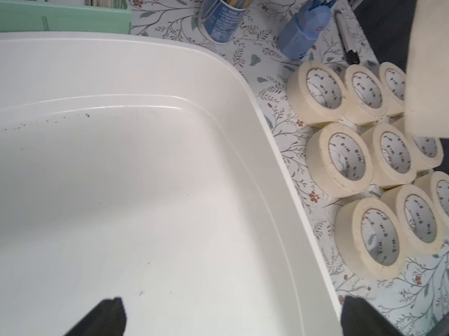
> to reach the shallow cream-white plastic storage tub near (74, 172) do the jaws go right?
no
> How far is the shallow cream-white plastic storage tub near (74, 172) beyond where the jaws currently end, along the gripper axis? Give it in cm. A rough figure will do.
roughly 19 cm
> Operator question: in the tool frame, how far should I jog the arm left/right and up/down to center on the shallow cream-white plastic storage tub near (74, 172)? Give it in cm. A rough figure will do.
17 cm left, then 5 cm down
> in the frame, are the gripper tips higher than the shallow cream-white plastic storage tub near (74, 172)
no
